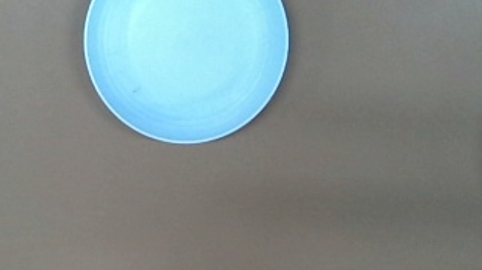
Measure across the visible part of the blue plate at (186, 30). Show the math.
True size ~ 20.0 cm
Edge pixels: (85, 39), (287, 39)
Size in the image = 287 - 85 = 202 px
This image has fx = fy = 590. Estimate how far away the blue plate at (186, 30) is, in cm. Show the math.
Depth = focal length * true size / size in the image = 590 * 20.0 / 202 = 58.4 cm
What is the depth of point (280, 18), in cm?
56.9
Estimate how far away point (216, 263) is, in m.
0.649
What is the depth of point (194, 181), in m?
0.629
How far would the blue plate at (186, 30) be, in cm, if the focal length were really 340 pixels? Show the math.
Depth = focal length * true size / size in the image = 340 * 20.0 / 202 = 33.7 cm
